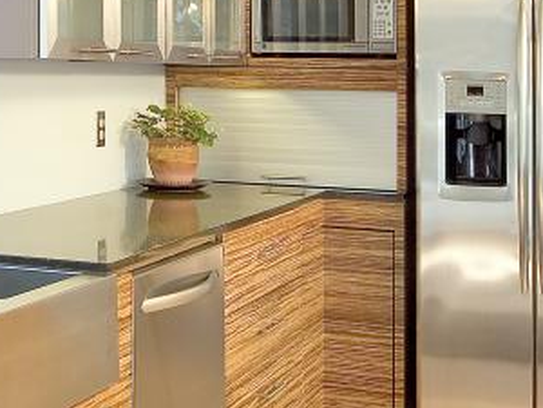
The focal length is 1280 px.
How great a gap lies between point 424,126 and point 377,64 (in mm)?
294

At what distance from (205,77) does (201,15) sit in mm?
542

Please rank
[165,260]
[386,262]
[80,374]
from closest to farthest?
[80,374] < [165,260] < [386,262]

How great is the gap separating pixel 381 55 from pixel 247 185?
25.7 inches

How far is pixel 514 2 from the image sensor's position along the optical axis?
13.4ft

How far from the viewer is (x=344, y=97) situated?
4429 mm

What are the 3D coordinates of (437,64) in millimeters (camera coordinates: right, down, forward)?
(525, -443, 4153)

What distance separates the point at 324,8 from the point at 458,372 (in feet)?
4.24

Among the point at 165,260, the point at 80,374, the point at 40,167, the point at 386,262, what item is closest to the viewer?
the point at 80,374

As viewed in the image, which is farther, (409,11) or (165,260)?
(409,11)

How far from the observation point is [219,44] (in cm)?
423

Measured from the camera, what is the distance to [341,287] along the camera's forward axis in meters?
4.37

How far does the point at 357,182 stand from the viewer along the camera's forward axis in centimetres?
442

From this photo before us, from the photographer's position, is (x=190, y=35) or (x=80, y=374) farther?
(x=190, y=35)

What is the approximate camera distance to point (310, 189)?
14.6ft

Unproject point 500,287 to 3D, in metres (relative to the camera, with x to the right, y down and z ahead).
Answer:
(0.73, 0.27, 4.16)

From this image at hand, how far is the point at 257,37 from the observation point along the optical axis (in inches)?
176

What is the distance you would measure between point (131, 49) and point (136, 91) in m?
0.89

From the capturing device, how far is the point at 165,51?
372 centimetres

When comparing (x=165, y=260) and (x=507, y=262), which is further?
(x=507, y=262)

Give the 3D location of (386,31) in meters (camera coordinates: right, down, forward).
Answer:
(0.38, -0.57, 4.30)

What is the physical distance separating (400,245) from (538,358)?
0.57m

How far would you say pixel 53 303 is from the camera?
2.38 metres
